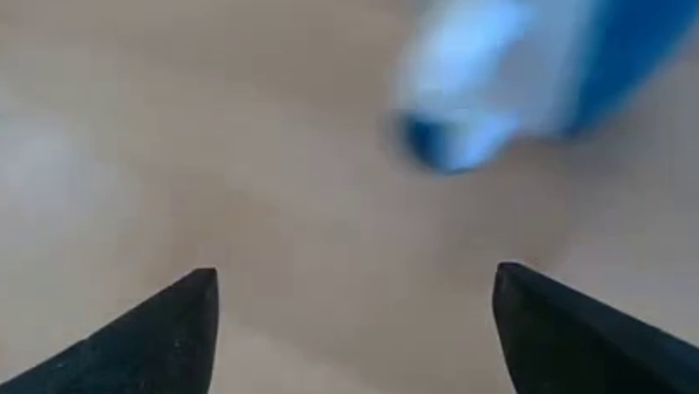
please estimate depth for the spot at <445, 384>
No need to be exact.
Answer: 0.17 m.
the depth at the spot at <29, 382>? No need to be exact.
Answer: 0.06 m.
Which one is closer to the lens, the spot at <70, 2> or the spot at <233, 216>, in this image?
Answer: The spot at <233, 216>.
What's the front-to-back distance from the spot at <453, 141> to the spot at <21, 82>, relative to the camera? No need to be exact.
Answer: 0.15 m.
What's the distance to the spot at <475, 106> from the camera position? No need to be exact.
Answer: 0.13 m.
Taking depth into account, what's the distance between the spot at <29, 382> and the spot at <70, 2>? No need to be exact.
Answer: 0.30 m.
